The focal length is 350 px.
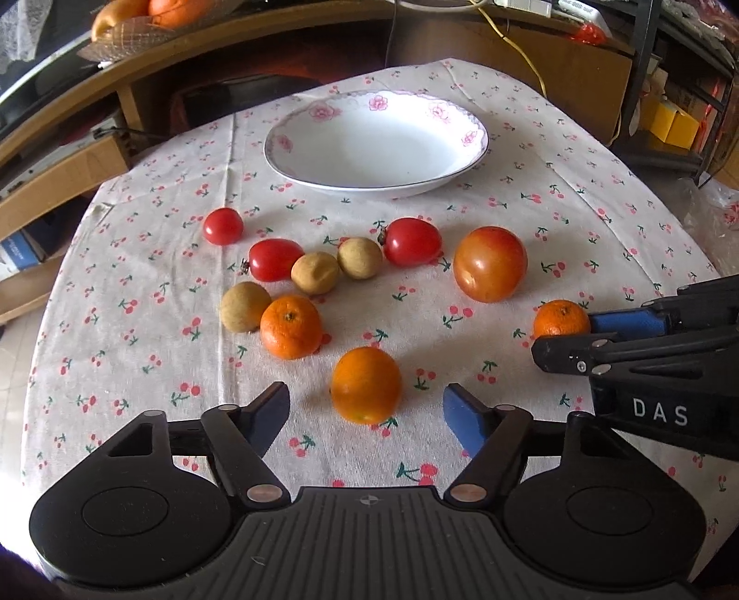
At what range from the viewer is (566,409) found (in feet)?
0.504

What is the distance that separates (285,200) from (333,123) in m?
0.109

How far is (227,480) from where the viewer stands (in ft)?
0.214

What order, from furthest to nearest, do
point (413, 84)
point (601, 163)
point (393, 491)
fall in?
point (413, 84) > point (601, 163) > point (393, 491)

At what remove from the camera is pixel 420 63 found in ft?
1.284

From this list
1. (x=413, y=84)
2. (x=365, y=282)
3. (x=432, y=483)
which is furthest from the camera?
(x=413, y=84)

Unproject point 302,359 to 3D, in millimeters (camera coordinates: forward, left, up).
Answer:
(179, 35, -26)

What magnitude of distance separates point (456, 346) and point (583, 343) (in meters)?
0.069

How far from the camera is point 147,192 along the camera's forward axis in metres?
0.287

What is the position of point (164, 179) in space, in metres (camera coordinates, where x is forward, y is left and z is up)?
(0.296, 0.213, 0.138)

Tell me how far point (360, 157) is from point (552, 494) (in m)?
0.281

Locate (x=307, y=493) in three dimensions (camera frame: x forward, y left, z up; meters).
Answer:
(0.060, 0.012, -0.036)

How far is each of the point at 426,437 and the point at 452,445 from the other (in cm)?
1.3

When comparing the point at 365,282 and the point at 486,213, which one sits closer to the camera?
the point at 365,282

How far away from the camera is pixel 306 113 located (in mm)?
288

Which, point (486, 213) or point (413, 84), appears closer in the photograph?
point (486, 213)

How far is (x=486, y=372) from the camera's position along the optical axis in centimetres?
17.0

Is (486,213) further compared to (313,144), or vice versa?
(313,144)

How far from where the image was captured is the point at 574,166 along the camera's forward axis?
0.271 metres

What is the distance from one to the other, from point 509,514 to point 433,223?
0.203 metres

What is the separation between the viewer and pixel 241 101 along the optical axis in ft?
1.379

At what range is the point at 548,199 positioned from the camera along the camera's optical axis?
245mm

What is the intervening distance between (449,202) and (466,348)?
0.119m
